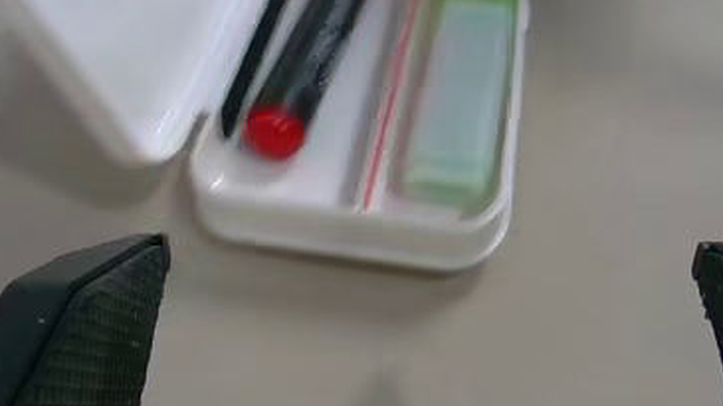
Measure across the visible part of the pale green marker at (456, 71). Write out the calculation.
Physical size ≈ 2.5 cm
Edge pixels: (427, 66), (505, 82)
Apparent size = √((505 − 427)² + (82 − 66)²) = 80 px
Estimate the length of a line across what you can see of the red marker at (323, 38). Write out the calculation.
Physical size ≈ 1.6 cm
Edge pixels: (295, 26), (342, 46)
Apparent size = √((342 − 295)² + (46 − 26)²) = 51 px
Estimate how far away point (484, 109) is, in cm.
23.1
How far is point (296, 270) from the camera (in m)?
0.215
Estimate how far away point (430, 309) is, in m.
0.206
